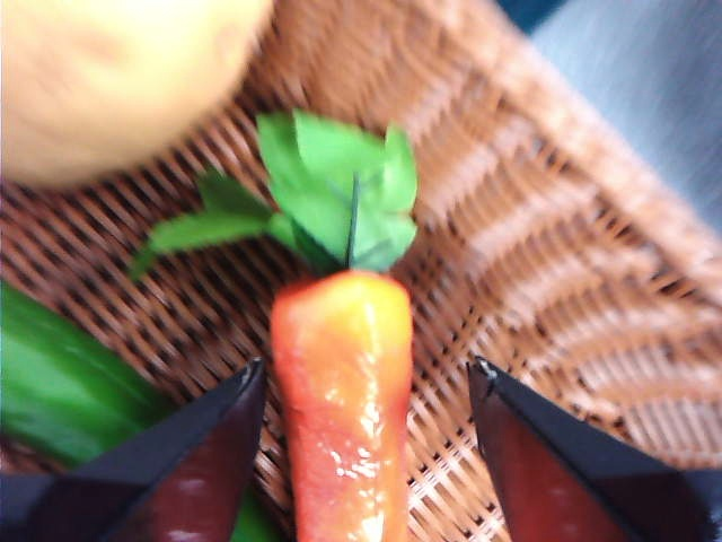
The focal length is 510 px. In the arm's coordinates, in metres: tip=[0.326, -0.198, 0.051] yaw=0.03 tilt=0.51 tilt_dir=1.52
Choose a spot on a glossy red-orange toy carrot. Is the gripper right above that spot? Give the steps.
Glossy red-orange toy carrot: at (341, 394)
Spot straight below the gripper: (369, 375)
Offset right in the image ~ -0.007 m
Offset up in the image ~ -0.005 m
Image right, in the arm's axes = (cos(yaw), sin(yaw)) = (cos(0.03), sin(0.03)) = (1.000, 0.030)
Image up, in the arm's axes = (-sin(yaw), cos(yaw)) = (-0.030, 1.000)
Move = offset right * image right + offset up * image up = -0.007 * (1.000, 0.030) + (-0.005) * (-0.030, 1.000) = (-0.007, -0.005) m
New position = tip + move = (0.326, -0.198) + (-0.007, -0.005) = (0.319, -0.203) m
Distance to move = sqrt((-0.007)**2 + (-0.005)**2) = 0.009 m
Lined up (within 0.02 m)? 0.009 < 0.02, so yes
